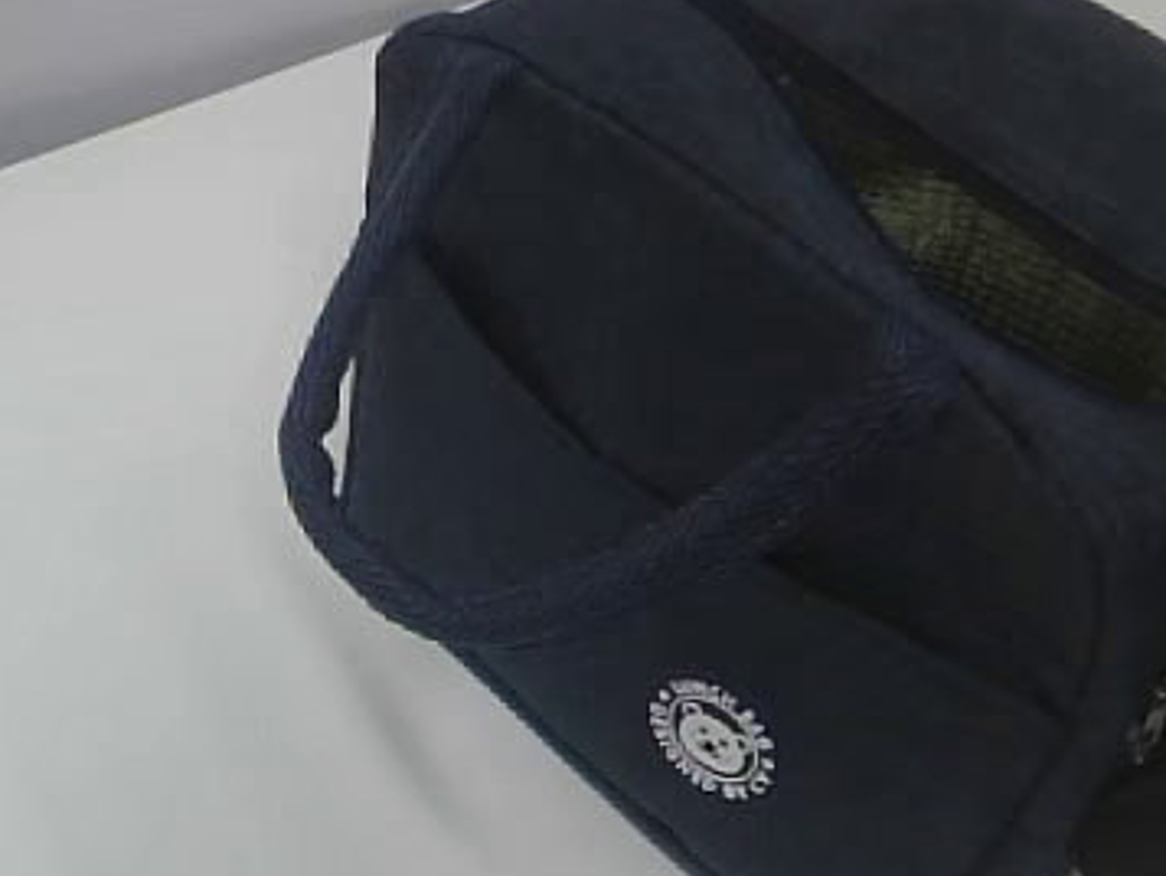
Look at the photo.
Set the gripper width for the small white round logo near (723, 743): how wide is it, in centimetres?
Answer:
roughly 3.4 centimetres
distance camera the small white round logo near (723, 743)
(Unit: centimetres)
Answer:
roughly 38.0 centimetres
